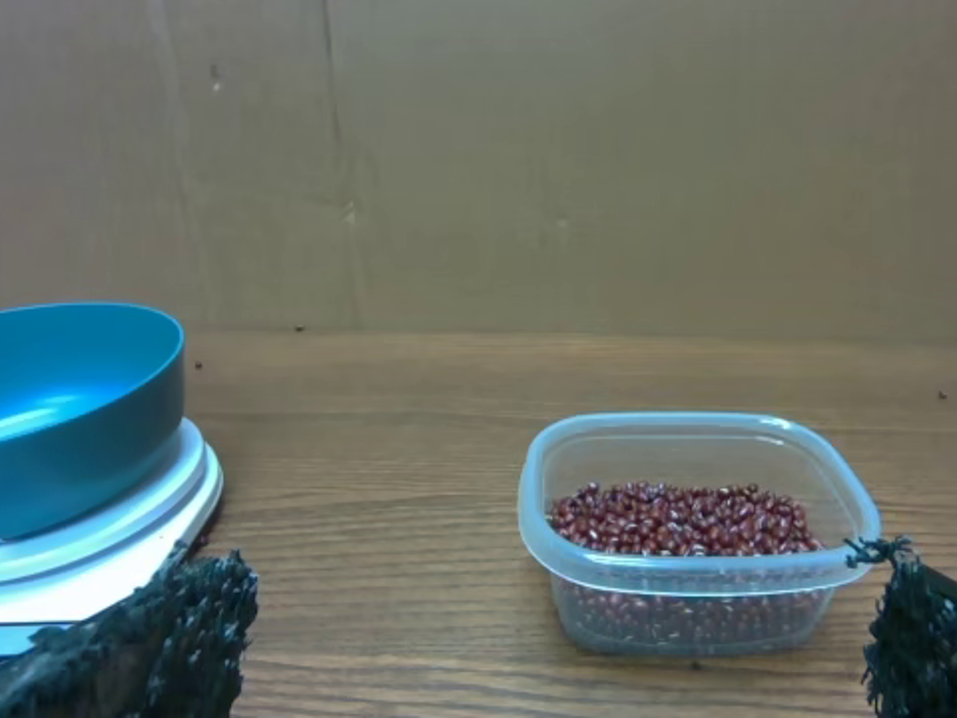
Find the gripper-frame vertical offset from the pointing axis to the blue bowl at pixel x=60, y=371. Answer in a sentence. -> The TCP, moving up or down in the end effector's frame to center on the blue bowl at pixel x=60, y=371, needs to go 10.2 centimetres down.
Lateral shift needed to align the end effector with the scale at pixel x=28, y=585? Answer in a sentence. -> The lateral shift required before the jaws line up with the scale at pixel x=28, y=585 is 25.3 centimetres to the left.
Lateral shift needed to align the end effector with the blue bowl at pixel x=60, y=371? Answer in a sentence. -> The lateral shift required before the jaws line up with the blue bowl at pixel x=60, y=371 is 31.6 centimetres to the left.
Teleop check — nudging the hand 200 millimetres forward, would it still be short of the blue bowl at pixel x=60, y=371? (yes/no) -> Yes
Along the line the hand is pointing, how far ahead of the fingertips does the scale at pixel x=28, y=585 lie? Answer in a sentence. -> Looking down the gripper's axis, the fingertips are behind the scale at pixel x=28, y=585 by 15.3 centimetres.
